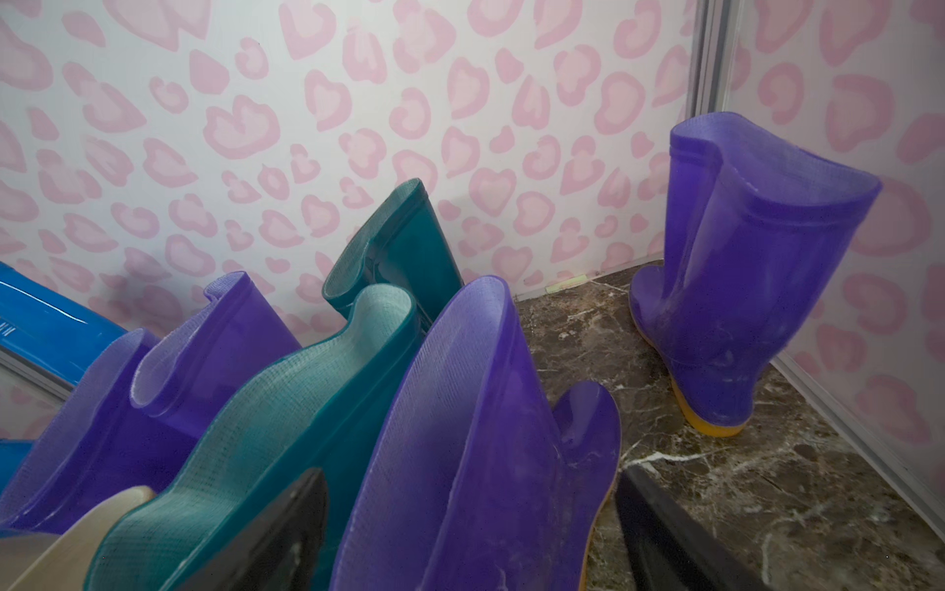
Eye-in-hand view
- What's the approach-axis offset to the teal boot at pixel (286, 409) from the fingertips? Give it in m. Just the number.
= 0.057
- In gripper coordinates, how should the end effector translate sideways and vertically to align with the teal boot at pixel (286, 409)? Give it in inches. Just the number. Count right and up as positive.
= -3.5, -1.1
